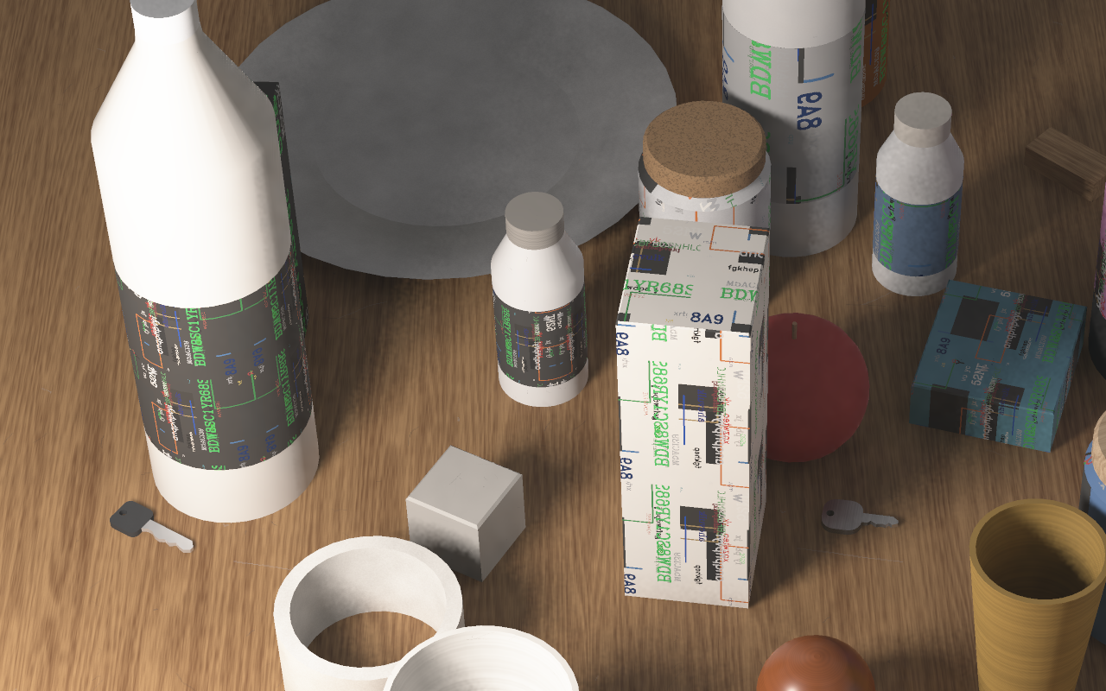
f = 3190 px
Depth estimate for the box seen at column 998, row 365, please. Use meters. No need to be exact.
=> 1.7 m
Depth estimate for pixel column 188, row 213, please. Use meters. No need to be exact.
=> 1.5 m
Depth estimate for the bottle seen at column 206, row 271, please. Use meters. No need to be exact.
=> 1.5 m
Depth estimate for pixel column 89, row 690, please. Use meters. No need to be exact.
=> 1.6 m
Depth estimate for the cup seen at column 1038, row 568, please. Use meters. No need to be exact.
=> 1.5 m
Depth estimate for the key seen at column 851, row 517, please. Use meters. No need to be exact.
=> 1.6 m
